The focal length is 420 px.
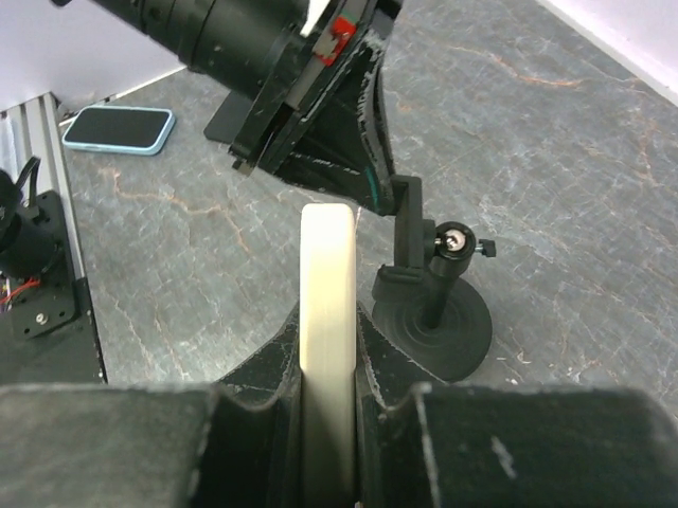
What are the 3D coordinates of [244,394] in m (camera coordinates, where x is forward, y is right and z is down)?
(0.072, -0.016, 0.024)

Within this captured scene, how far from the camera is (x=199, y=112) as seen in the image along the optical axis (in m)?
0.580

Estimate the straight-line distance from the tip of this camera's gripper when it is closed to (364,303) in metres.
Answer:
0.274

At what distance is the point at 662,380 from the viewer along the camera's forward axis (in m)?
0.352

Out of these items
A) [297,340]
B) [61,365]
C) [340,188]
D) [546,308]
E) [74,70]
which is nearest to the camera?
[297,340]

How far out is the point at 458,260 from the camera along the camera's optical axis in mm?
243

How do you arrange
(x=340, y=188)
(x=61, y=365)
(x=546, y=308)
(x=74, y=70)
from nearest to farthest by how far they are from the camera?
(x=340, y=188) < (x=546, y=308) < (x=61, y=365) < (x=74, y=70)

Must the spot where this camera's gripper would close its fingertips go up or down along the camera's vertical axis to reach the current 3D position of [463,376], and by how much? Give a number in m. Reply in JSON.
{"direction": "down", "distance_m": 0.088}

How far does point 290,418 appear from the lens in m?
0.069

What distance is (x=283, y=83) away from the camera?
6.73 inches

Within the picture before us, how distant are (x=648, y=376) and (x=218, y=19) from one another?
42.1 centimetres

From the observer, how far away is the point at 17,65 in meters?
0.598

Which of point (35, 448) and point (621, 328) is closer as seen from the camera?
point (35, 448)

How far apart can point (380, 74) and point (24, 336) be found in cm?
46.5

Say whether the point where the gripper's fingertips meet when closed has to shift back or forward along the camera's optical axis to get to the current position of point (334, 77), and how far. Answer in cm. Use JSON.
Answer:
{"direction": "forward", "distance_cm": 2.2}

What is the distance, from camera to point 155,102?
0.604 meters

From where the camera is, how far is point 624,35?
530mm

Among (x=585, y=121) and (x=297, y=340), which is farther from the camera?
(x=585, y=121)

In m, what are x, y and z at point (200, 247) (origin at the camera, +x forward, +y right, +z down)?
(0.477, -0.157, -0.009)

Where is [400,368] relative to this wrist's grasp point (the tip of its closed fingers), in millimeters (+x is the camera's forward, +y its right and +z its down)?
(-62, 15, 3)

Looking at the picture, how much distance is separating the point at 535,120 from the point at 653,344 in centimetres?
27.9

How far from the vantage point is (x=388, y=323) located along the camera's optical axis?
39.1 centimetres

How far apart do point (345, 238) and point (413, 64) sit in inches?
21.81

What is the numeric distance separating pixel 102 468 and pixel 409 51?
0.638 metres

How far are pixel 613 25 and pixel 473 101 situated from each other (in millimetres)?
218

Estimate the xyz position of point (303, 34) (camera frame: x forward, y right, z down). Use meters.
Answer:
(0.155, -0.013, -0.083)

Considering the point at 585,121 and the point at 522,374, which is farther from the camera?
the point at 585,121
